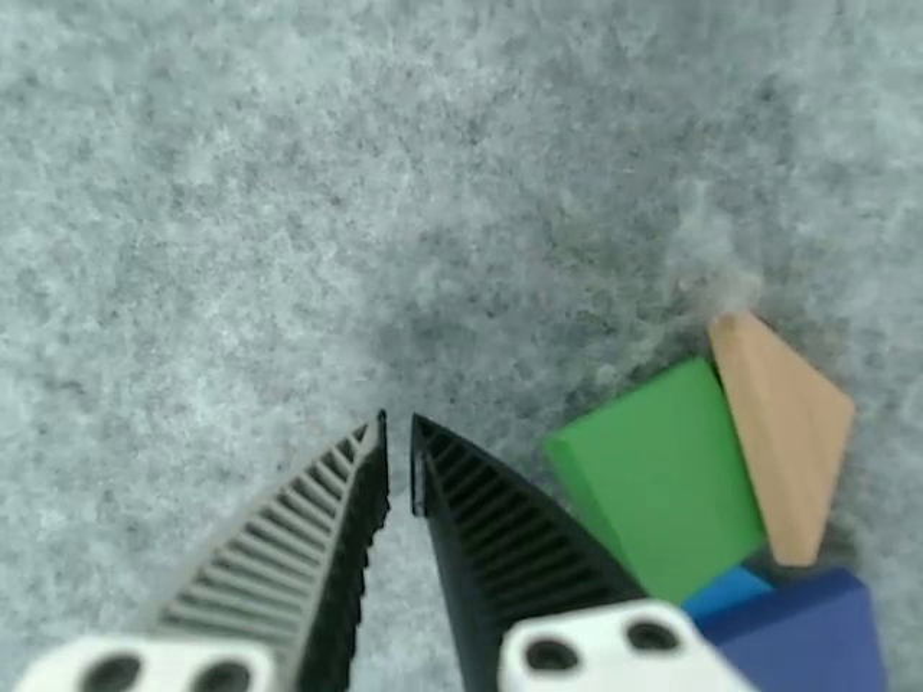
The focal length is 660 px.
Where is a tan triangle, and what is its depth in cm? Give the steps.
Location: (779, 424)
Opposite edges: (742, 447), (852, 414)
Size in the image = √((852 − 742)² + (447 − 414)²) = 115 px
Actual size ≈ 2.1 cm
Distance = focal length × actual size ÷ size in the image = 660 × 2.1 ÷ 115 = 12.1 cm
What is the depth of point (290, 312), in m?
0.124
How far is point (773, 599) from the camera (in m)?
0.119
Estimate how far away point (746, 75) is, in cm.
12.0
